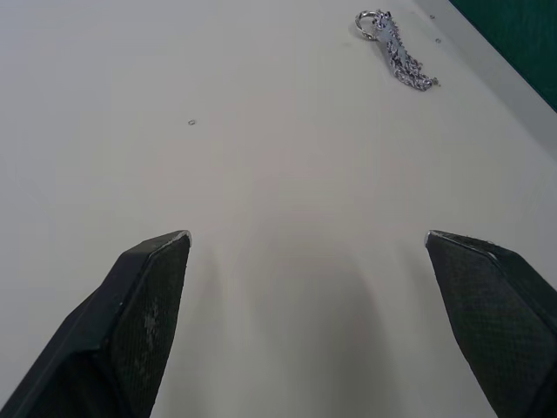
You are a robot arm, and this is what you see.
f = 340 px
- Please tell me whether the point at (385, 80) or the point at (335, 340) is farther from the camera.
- the point at (385, 80)
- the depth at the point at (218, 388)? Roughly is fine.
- 10 centimetres
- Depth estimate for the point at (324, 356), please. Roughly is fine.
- 11 centimetres
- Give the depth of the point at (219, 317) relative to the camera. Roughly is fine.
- 12 centimetres
